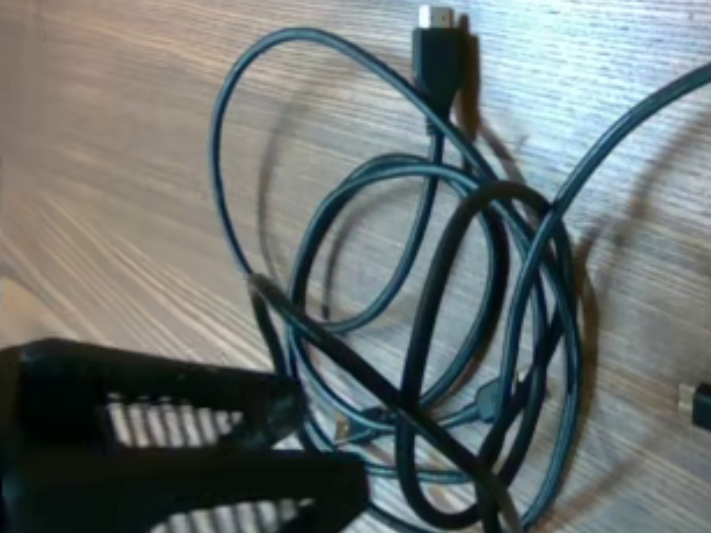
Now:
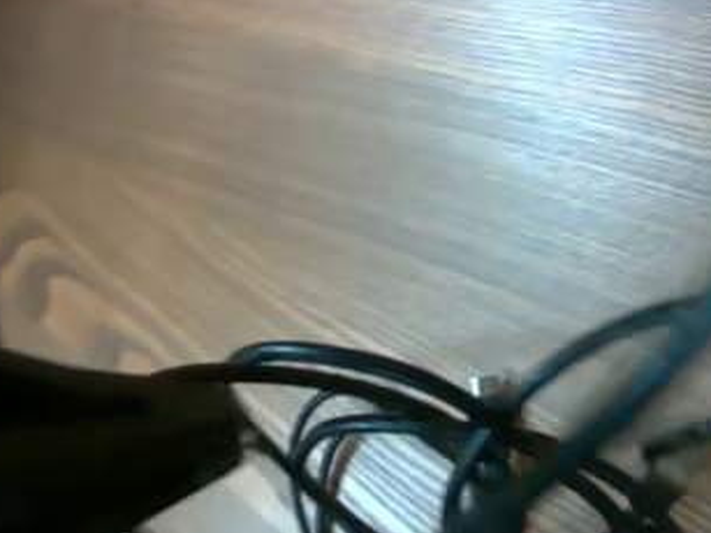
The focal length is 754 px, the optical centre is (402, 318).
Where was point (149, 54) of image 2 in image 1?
[51, 67]
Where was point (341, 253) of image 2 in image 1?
[202, 251]
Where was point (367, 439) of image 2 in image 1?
hidden
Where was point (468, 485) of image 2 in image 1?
hidden
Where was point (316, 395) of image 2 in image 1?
hidden
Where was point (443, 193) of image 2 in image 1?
[271, 193]
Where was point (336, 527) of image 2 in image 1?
hidden
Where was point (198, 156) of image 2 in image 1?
[93, 163]
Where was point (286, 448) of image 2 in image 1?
hidden
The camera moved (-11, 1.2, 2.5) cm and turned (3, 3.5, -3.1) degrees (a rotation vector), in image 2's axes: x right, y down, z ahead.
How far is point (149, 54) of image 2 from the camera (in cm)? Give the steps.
In image 1: (51, 67)
Lens distortion: small
Without the rotation = (51, 67) rotated by (-3, -3.5, 3.1) degrees = (13, 83)
Shift in x = 13 - 149 = -136 px
Pixels from centre = 13 - 402 = -389 px
Depth = (focal length * move right - pixels from centre * move ahead) / shift = (754 * (-11) - (-389) * 2.5) / (-136) = (-8294 - (-972.5)) / (-136) = -7321.5 / (-136) = 53.8 cm
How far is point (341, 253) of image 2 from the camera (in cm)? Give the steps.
In image 1: (202, 251)
Lens distortion: small
Without the rotation = (202, 251) rotated by (-3, -3.5, 3.1) degrees = (156, 278)
Shift in x = 156 - 341 = -185 px
Pixels from centre = 156 - 402 = -246 px
Depth = (focal length * move right - pixels from centre * move ahead) / shift = (754 * (-11) - (-246) * 2.5) / (-185) = (-8294 - (-615)) / (-185) = -7679 / (-185) = 41.5 cm
